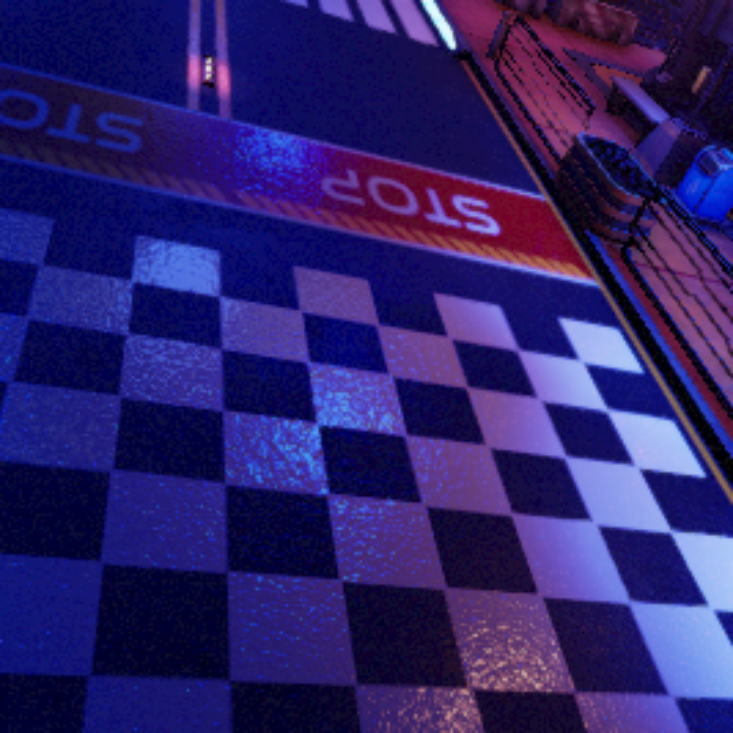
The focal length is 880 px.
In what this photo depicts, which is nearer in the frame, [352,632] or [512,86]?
[352,632]

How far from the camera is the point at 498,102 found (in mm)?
17702

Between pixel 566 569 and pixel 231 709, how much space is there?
3.42 meters

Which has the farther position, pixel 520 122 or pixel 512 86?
pixel 512 86

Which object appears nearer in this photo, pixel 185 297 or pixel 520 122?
pixel 185 297

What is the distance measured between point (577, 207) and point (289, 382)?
24.8 ft

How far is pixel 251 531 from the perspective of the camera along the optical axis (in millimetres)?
7182

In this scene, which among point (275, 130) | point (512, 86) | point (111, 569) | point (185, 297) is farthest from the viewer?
point (512, 86)

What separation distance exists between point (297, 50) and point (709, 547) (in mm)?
11973

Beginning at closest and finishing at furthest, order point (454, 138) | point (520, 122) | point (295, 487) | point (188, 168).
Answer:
point (295, 487)
point (188, 168)
point (454, 138)
point (520, 122)

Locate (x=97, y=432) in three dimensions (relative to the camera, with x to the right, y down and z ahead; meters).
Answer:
(-2.25, 0.54, 7.49)

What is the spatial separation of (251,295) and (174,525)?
3467 mm

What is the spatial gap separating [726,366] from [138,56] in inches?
393

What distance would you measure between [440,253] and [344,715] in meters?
7.13

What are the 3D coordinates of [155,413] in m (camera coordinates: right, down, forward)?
(-1.87, 0.40, 7.88)

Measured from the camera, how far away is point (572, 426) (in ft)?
32.1

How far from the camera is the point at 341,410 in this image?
28.6ft

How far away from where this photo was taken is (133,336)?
859cm

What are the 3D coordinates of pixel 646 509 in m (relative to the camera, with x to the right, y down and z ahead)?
(2.90, 1.46, 9.04)

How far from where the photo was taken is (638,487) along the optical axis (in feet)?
30.5

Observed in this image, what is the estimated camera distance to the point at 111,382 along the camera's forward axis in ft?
26.2

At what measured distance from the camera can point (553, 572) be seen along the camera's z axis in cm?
790

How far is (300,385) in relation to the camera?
8.82 meters
